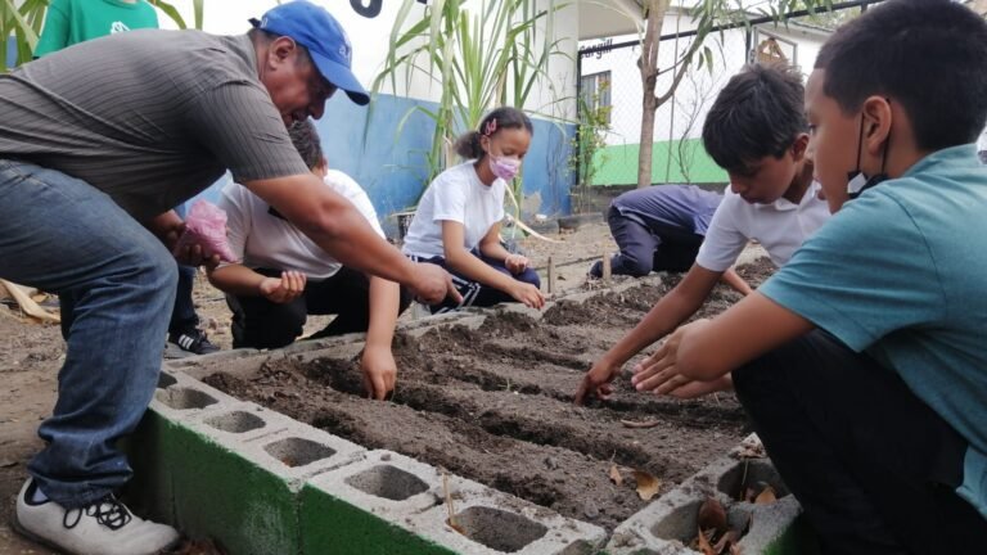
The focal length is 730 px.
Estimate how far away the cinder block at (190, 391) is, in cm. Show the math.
Opposite edges: (160, 374), (233, 397)
True size ~ 18.1 cm
Size in pixels = sqrt((233 - 160)**2 + (397 - 374)**2) = 77 px
Depth = focal length * true size / size in pixels = 730 * 18.1 / 77 = 171.6 cm
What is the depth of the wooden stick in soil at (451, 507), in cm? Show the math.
Opposite edges: (442, 472), (460, 534)
True size ~ 10.3 cm
Size in pixels = sqrt((460 - 442)**2 + (534 - 472)**2) = 65 px
Depth = focal length * true size / size in pixels = 730 * 10.3 / 65 = 115.7 cm
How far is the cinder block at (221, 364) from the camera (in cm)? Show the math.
Opposite edges: (167, 364), (272, 358)
True size ~ 29.6 cm
Size in pixels = sqrt((272 - 167)**2 + (364 - 358)**2) = 105 px
Depth = focal length * true size / size in pixels = 730 * 29.6 / 105 = 205.8 cm
